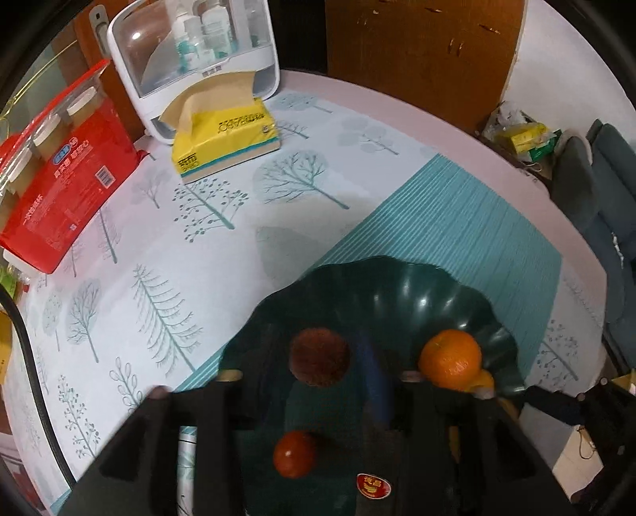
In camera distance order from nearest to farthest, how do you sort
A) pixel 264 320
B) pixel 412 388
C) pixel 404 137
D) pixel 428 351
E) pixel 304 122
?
pixel 412 388 → pixel 428 351 → pixel 264 320 → pixel 404 137 → pixel 304 122

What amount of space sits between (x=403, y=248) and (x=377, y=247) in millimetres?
24

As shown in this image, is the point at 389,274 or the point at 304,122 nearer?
the point at 389,274

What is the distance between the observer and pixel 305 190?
0.250 m

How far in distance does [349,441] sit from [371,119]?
39.3 cm

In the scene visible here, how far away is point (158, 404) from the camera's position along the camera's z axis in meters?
0.060

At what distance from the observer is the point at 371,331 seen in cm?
17.4

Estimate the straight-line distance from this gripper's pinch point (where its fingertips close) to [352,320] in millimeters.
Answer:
53

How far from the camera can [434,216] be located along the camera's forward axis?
0.228 m

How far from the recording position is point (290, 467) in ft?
0.376

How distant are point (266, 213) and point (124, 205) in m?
0.240

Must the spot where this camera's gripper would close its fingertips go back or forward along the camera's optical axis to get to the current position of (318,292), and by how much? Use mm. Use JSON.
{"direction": "forward", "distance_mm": 45}

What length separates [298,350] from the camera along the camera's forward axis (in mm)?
104

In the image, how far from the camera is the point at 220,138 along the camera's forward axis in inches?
9.32

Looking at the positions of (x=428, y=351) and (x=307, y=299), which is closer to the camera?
(x=428, y=351)

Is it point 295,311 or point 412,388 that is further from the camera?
point 295,311

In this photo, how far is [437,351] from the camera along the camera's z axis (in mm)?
139

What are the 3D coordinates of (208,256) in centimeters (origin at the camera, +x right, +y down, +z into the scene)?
(-10.5, -1.2, 22.1)

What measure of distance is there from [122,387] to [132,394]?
16 millimetres

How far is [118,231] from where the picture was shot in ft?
0.820

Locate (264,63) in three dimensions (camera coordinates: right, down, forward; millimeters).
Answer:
(-86, -339, 289)

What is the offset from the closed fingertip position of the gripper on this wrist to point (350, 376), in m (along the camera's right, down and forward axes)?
(0.025, 0.043, 0.032)

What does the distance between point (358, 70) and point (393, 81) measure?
0.310m

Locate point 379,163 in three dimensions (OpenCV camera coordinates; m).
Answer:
(0.075, -0.126, 0.266)

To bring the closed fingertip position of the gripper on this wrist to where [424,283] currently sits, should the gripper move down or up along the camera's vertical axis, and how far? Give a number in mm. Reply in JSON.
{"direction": "up", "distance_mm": 23}

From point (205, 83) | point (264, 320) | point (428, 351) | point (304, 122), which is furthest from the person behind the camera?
point (304, 122)

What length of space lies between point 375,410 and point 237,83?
1.086ft
